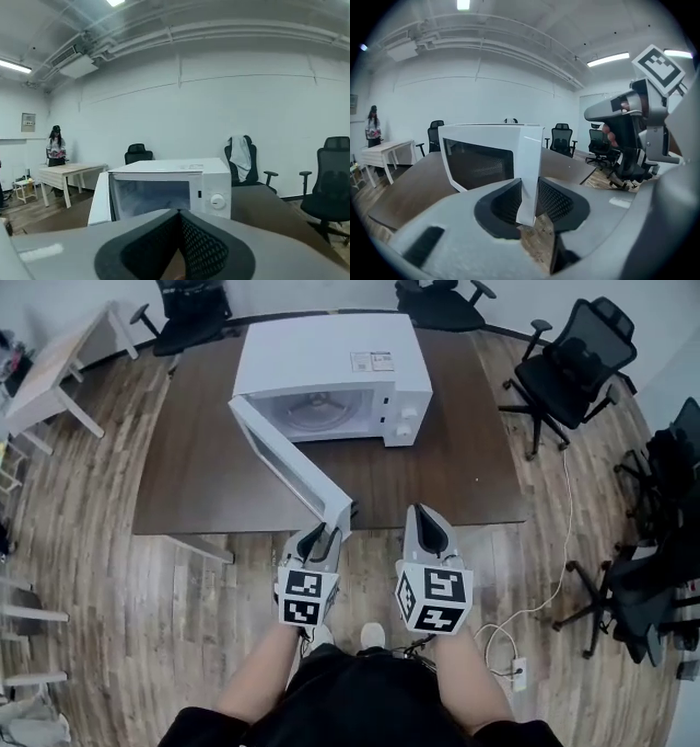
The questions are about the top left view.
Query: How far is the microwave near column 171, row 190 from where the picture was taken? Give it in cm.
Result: 66.5 centimetres
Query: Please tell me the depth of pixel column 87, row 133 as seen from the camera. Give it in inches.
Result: 108.9 inches
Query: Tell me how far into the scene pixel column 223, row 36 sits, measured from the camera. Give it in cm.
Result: 165.5 centimetres
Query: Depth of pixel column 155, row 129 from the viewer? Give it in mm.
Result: 2283 millimetres
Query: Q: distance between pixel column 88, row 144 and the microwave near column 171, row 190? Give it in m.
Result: 2.858 metres
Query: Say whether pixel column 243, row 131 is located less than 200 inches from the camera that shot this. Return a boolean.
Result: true
